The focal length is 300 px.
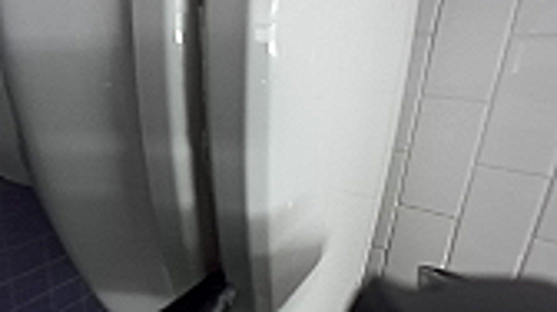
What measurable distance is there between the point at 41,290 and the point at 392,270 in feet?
1.906

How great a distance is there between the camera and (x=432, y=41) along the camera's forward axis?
411 millimetres

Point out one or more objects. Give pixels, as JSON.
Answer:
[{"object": "bowl", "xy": [74, 151]}, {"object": "lid", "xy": [333, 124]}]

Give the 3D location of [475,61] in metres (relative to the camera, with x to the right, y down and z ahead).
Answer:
(0.266, -0.136, 0.391)

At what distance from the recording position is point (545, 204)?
14.83 inches

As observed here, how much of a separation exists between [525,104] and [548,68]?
4.6 centimetres

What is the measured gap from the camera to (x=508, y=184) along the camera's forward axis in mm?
392

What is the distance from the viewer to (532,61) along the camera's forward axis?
1.192 ft

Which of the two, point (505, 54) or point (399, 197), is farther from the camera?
point (399, 197)

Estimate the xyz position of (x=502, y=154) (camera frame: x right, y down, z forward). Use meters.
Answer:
(0.302, -0.013, 0.391)

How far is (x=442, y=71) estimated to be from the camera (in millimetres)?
410

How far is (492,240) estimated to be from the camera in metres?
0.410

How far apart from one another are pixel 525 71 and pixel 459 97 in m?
0.075

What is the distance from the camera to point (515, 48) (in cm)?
36.9

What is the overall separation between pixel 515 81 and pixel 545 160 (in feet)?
0.351

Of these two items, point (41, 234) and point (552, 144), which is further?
point (41, 234)

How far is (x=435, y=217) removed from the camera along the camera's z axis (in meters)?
0.441
